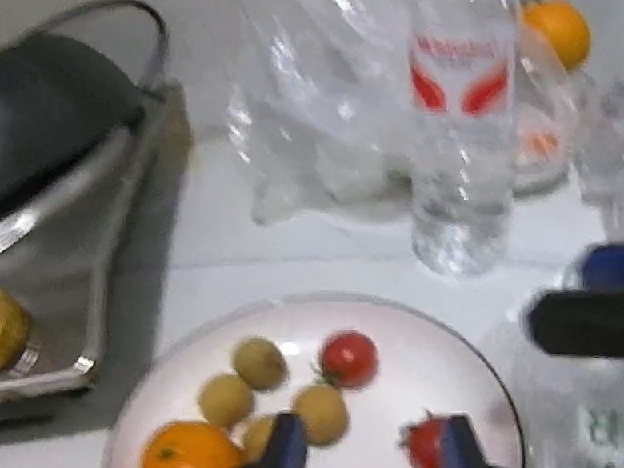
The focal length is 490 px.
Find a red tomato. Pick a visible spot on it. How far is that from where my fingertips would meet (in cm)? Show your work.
Where the fingertips would meet: pixel (367, 435), depth ≈ 13.1 cm
Red tomato: pixel (346, 362), depth ≈ 22.7 cm
Forward = object depth - fingertip depth = 22.7 - 13.1 = 9.6 cm
Right of the fingertips ≈ -1.0 cm
Down from the fingertips ≈ -0.9 cm
Total distance = √(forward² + right² + down²) = √(9.6² + (-1.0)² + (-0.9)²) = 9.7 cm
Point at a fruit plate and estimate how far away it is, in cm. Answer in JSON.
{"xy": [431, 370], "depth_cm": 23.0}
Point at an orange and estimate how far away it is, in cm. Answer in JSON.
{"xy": [186, 460], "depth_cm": 16.9}
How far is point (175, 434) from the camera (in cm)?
17.6
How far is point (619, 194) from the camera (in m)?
0.27
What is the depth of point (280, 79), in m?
0.30
